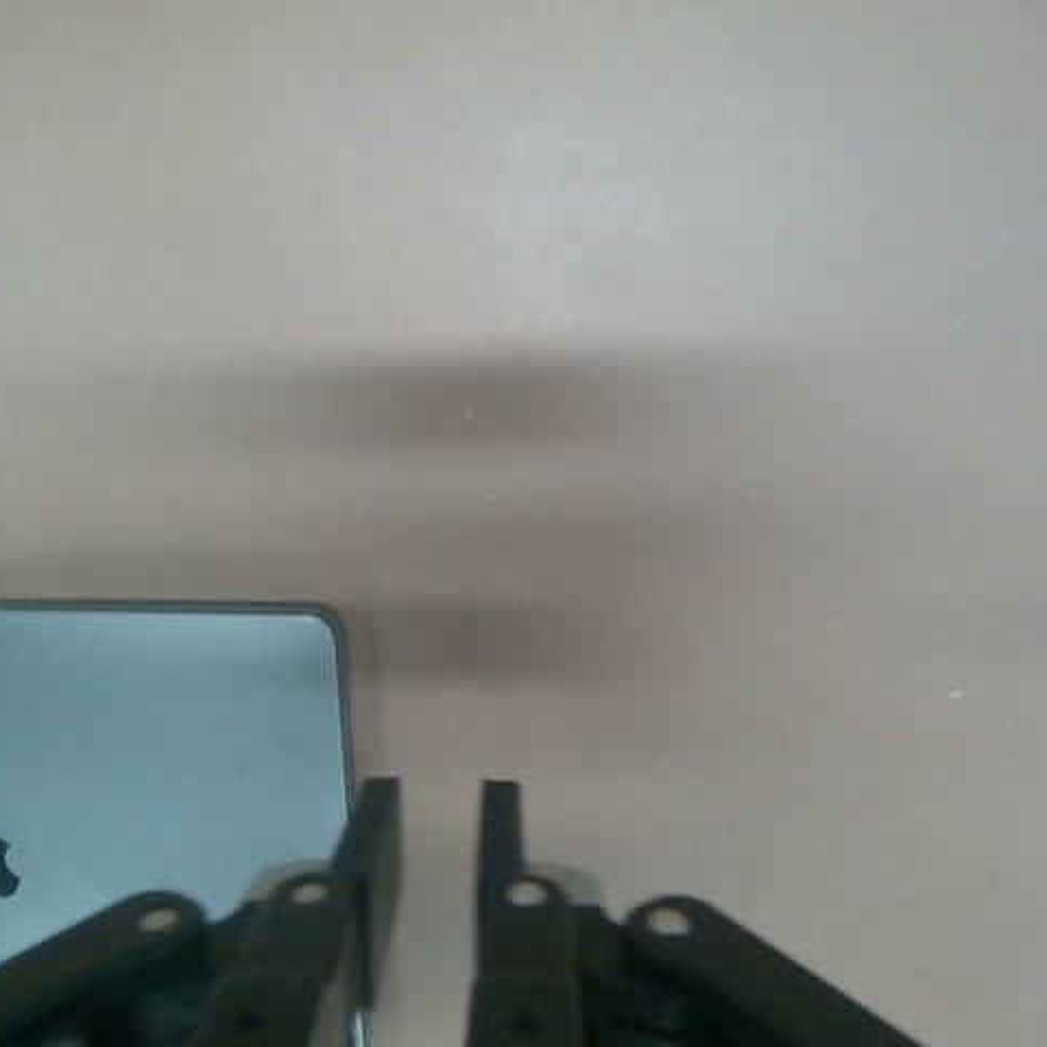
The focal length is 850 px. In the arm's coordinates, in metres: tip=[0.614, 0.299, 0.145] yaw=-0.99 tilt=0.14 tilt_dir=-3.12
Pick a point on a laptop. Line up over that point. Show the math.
Laptop: pixel (18, 764)
Where the gripper would land: (496, 596)
Gap right in the picture ≈ -0.188 m
Gap up in the picture ≈ -0.069 m
Picture right, in the arm's axes = (cos(yaw), sin(yaw)) = (cos(-0.99), sin(-0.99)) = (0.549, -0.836)
Picture up, in the arm's axes = (-sin(yaw), cos(yaw)) = (0.836, 0.549)
Move = gap right × picture right + gap up × picture up = -0.188 × (0.549, -0.836) + (-0.069) × (0.836, 0.549) = (-0.161, 0.119) m
New position = tip + move = (0.614, 0.299) + (-0.161, 0.119) = (0.453, 0.418) m
Distance to move = √((-0.161)² + 0.119²) = 0.200 m
Lined up before moving (within 0.02 m)? 0.200 ≥ 0.02, so no
